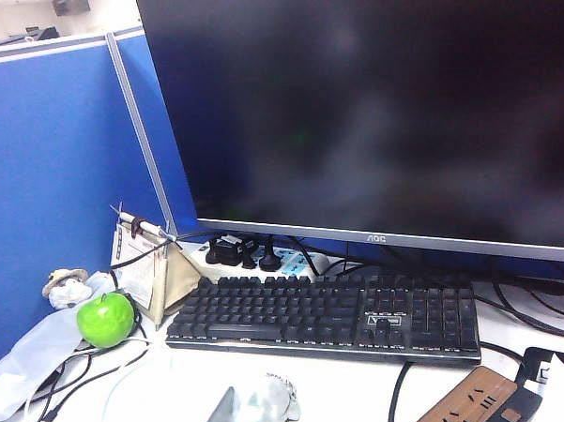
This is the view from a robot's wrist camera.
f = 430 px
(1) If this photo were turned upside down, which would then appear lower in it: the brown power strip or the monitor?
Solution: the monitor
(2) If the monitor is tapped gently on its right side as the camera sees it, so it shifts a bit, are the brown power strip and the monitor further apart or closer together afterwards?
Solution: further apart
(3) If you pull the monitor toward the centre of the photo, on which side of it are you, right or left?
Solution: left
